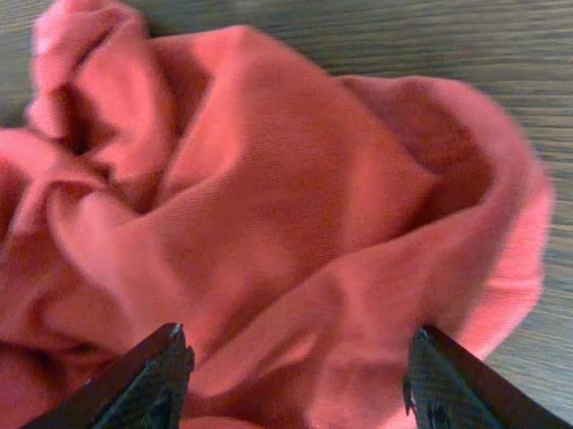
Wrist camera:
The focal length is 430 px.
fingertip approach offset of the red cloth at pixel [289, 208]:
3.9 centimeters
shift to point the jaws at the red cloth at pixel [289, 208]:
0.3 centimeters to the left, 1.5 centimeters up
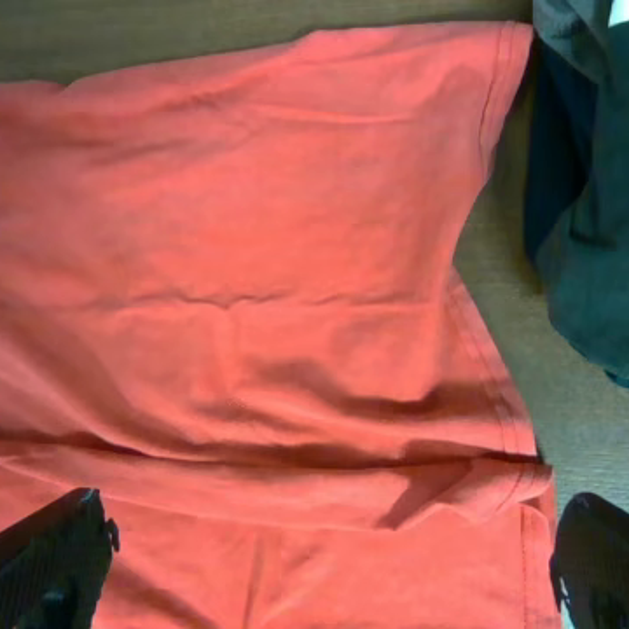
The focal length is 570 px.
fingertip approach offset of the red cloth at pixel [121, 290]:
23.4 centimeters
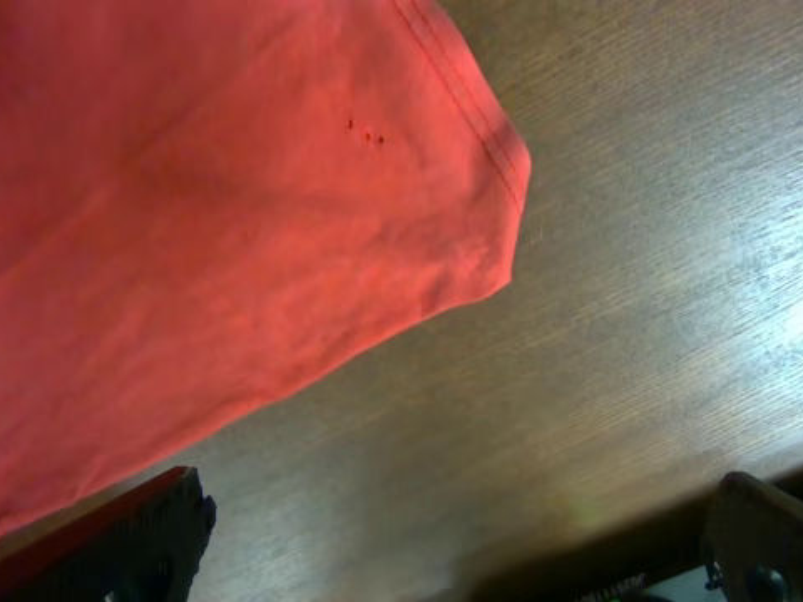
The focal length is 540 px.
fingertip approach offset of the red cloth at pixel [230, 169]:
16.4 centimeters
